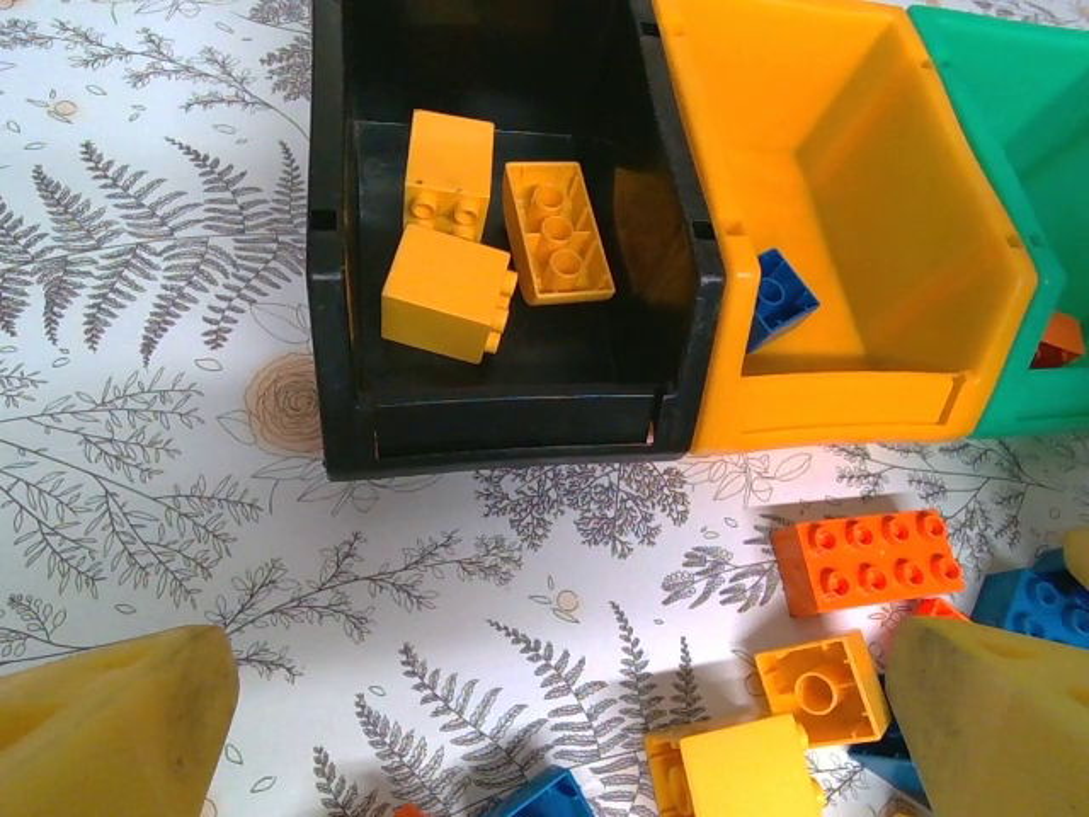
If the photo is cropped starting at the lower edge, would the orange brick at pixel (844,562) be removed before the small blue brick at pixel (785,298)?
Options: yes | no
yes
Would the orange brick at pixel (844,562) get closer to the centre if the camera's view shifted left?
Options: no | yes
no
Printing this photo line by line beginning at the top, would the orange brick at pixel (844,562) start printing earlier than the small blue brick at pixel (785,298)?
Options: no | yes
no
